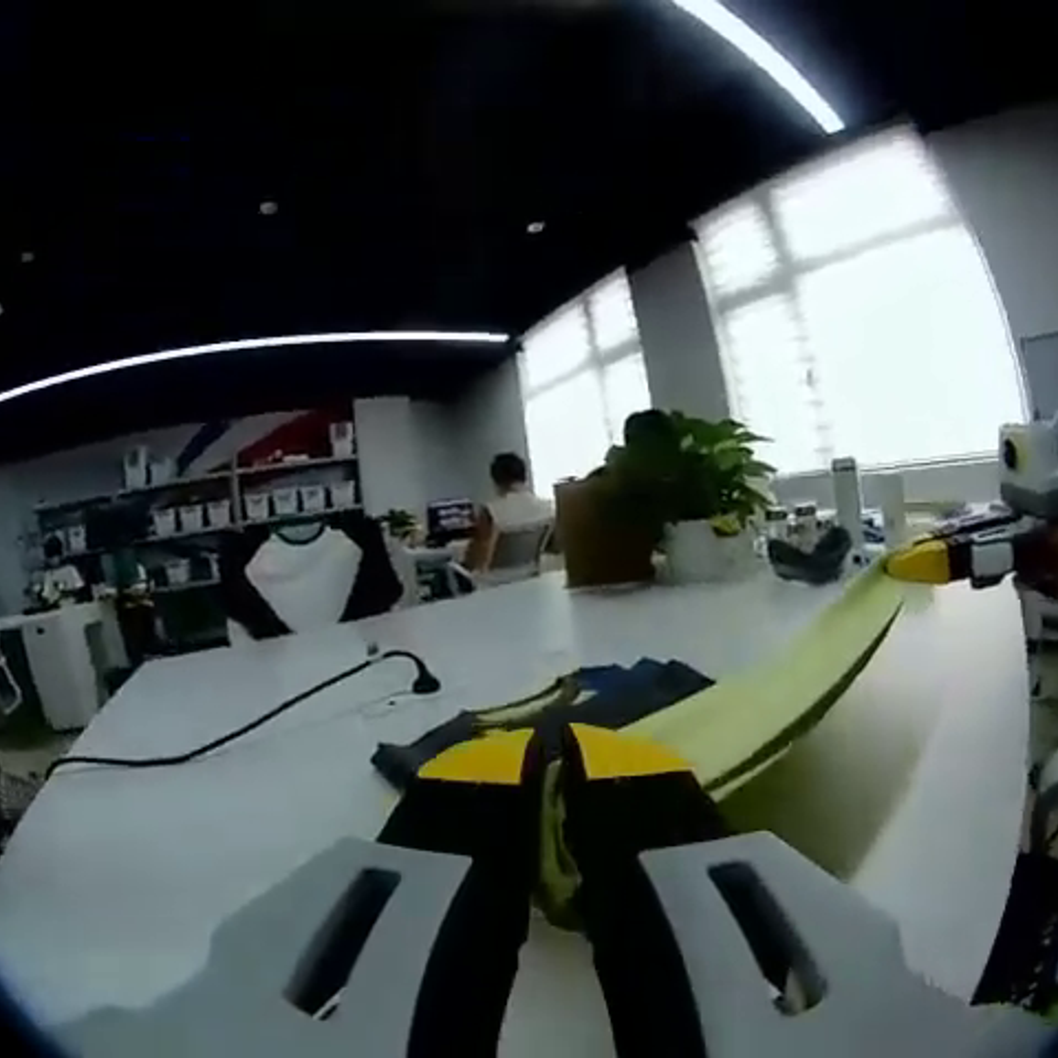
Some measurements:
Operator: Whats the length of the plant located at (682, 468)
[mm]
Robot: Estimated 336 millimeters.
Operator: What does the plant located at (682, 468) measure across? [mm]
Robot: Probably around 220 millimeters.
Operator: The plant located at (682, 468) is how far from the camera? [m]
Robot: About 0.938 meters from the camera.
